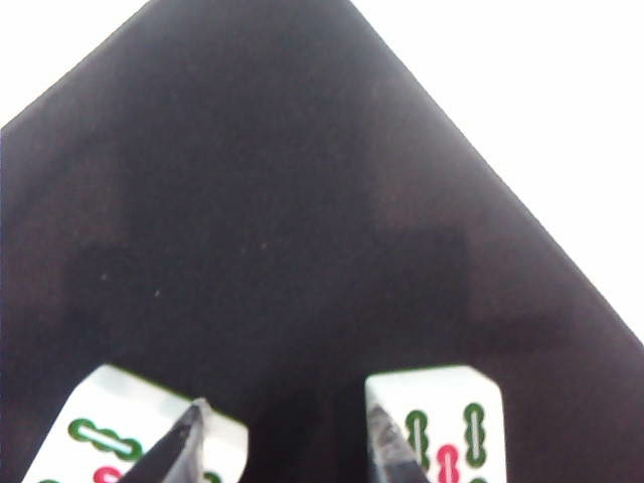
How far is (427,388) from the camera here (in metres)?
0.123

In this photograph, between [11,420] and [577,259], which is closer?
[11,420]

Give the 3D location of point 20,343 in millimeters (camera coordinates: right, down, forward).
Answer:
(-83, 27, 123)

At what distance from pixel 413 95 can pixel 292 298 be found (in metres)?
0.071

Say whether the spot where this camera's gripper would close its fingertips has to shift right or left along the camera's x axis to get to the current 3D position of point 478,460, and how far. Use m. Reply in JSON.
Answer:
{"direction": "right", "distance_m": 0.049}

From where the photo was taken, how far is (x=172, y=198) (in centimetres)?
12.8

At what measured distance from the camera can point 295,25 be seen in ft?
0.434

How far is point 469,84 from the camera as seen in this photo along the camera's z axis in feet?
0.467

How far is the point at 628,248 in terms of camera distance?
154 mm

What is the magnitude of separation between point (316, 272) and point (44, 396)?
81 mm

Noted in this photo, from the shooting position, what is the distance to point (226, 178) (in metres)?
0.130

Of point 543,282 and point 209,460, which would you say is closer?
point 209,460

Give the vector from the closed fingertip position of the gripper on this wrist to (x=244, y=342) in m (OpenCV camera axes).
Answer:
(-0.016, -0.009, 0.038)

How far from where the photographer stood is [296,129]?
133mm

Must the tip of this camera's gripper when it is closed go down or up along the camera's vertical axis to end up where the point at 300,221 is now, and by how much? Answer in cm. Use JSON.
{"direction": "up", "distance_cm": 4.4}

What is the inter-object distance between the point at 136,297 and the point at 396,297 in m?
0.075

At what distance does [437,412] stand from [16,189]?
0.126 m

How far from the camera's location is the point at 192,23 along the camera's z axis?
0.419 feet

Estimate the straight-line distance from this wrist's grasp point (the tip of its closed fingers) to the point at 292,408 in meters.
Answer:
0.042

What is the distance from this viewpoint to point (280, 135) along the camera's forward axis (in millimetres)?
133

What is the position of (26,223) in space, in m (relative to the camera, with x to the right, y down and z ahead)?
(-0.081, -0.005, 0.122)

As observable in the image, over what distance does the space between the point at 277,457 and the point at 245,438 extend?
0.014m

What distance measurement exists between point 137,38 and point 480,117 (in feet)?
0.336

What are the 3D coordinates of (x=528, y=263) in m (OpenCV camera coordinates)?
(0.064, 0.007, 0.147)
